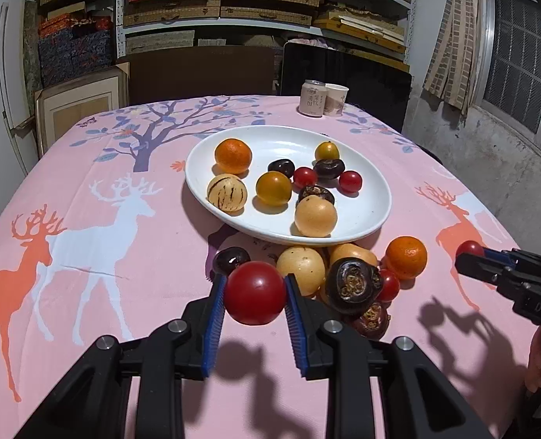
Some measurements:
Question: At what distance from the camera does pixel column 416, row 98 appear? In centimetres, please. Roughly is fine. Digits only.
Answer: 142

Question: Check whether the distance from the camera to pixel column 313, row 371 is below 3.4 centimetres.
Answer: Nope

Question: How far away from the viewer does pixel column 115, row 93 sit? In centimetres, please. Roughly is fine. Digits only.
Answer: 97

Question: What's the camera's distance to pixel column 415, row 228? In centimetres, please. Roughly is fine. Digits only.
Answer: 29

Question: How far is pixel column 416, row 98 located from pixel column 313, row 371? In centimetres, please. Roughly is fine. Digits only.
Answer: 200

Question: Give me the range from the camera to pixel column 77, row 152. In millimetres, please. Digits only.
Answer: 329

